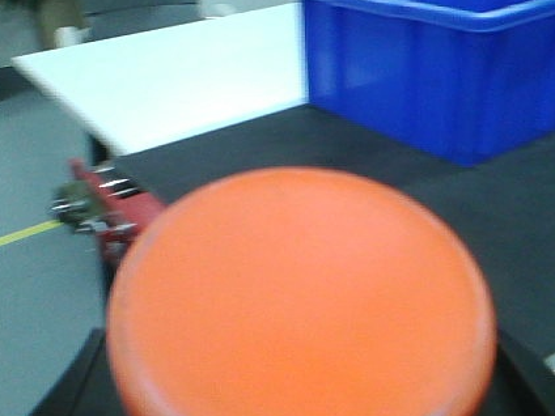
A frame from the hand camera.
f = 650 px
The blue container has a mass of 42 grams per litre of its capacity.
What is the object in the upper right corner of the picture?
It is a plastic bin.
I want to know how far the point at pixel [300, 332] is from the camera. Measure in mm. Use a full sentence.
By my estimate, the point at pixel [300, 332] is 78mm from the camera.
What's the straight distance from the spot at pixel [283, 156] over to the point at pixel [300, 332], in mm? Use a full sentence.
The spot at pixel [283, 156] and the point at pixel [300, 332] sit about 715mm from each other.
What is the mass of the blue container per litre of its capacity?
The mass of the blue container is 42 grams per litre of its capacity.
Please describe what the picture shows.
The picture shows a large, smooth, rounded orange object close to the camera, with a dark work surface, a blue plastic bin, a white tabletop and a red clamp-like device behind it.
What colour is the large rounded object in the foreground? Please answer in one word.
Orange
Give me the difference in range between the spot at pixel [41, 267] and the spot at pixel [123, 189], the first being farther. Measure in mm. Use a full sentence.
The range offset of the spot at pixel [41, 267] beyond the spot at pixel [123, 189] is 1688mm.
The spot at pixel [196, 331] nearer to the lens than the spot at pixel [411, 131]? (Y/N)
Y.
